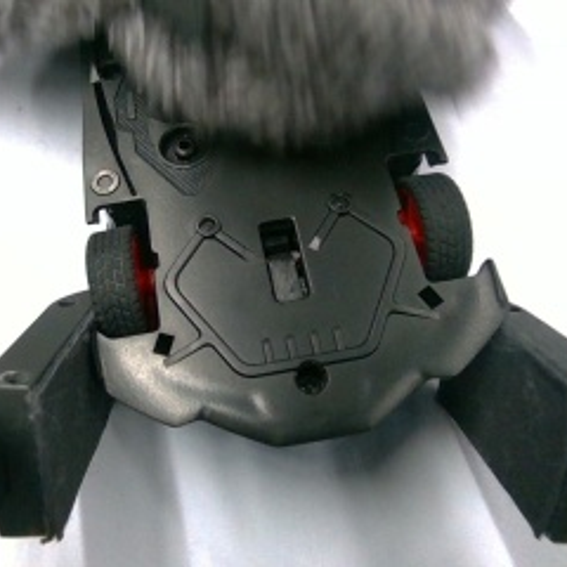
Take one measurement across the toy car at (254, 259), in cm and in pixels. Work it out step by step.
Actual span: about 6.4 cm
Opposite edges: (94, 237), (503, 295)
Span in the image = sqrt((503 - 94)^2 + (295 - 237)^2) = 413 px
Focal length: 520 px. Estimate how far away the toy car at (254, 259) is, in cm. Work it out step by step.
Depth = focal length * actual span / span in the image = 520 * 6.4 / 413 = 8.1 cm
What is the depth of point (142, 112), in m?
0.087
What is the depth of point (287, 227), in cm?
8.1
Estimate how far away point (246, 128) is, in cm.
8.1
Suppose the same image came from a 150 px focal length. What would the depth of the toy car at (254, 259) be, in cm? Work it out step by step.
Depth = focal length * actual span / span in the image = 150 * 6.4 / 413 = 2.3 cm
